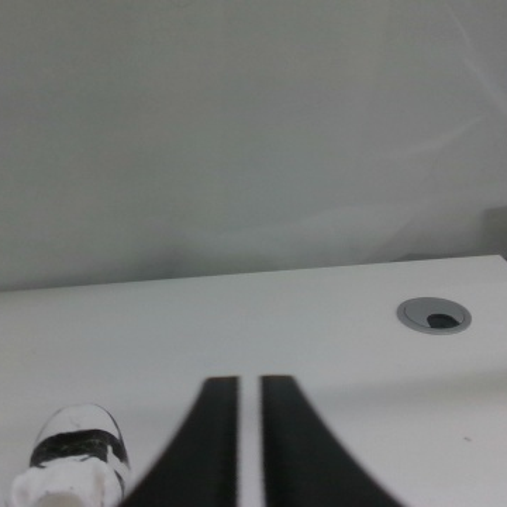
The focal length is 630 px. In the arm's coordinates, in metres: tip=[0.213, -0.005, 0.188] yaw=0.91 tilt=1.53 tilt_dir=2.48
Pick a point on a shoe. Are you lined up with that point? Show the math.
Shoe: pixel (78, 462)
Spot straight below the gripper: below the picture
Error right in the picture ≈ -0.074 m
Error up in the picture ≈ 0.123 m
Picture right, in the arm's axes = (cos(yaw), sin(yaw)) = (cos(0.91), sin(0.91)) = (0.614, 0.790)
Picture up, in the arm's axes = (-sin(yaw), cos(yaw)) = (-0.790, 0.614)
Move = error right × picture right + error up × picture up = -0.074 × (0.614, 0.790) + 0.123 × (-0.790, 0.614) = (-0.143, 0.017) m
Target = tip + move = (0.213, -0.005) + (-0.143, 0.017) = (0.070, 0.012) m
Length of the move = √((-0.143)² + 0.017²) = 0.144 m
Lined up (within 0.02 m)? 0.144 ≥ 0.02, so no
